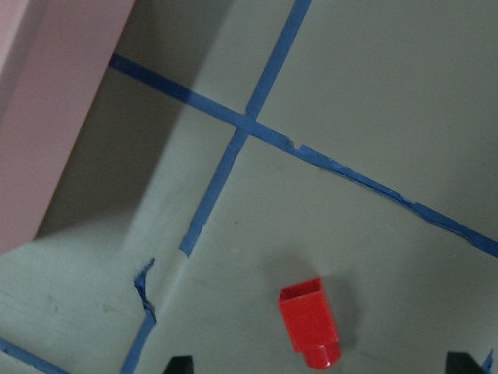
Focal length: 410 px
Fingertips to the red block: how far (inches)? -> 4.4 in.
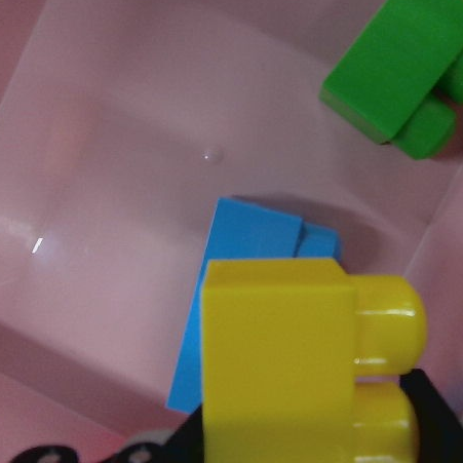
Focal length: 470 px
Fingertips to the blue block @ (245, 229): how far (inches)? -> 2.9 in.
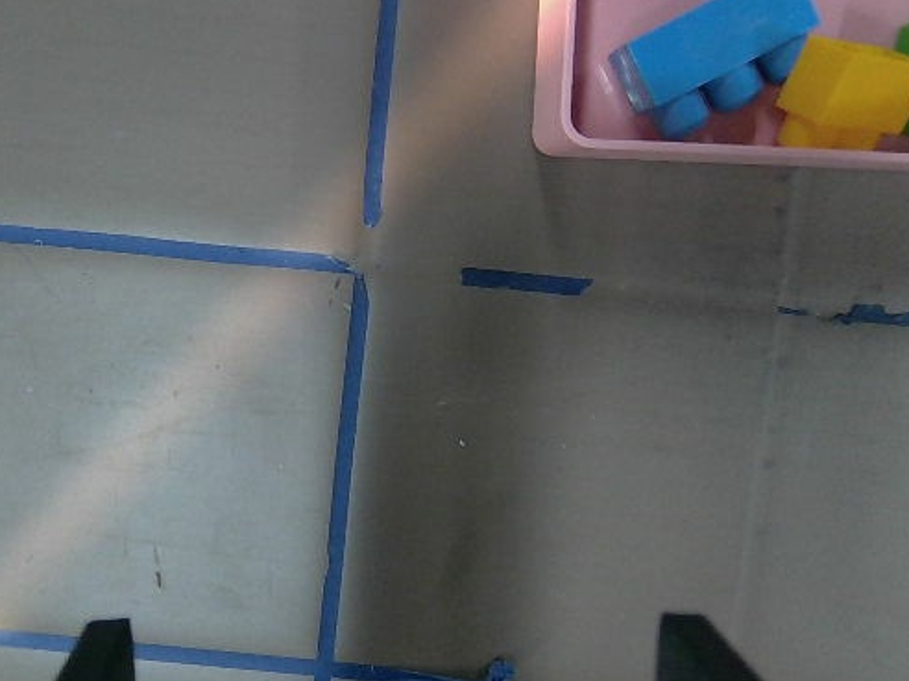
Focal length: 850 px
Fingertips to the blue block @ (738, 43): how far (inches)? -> 15.9 in.
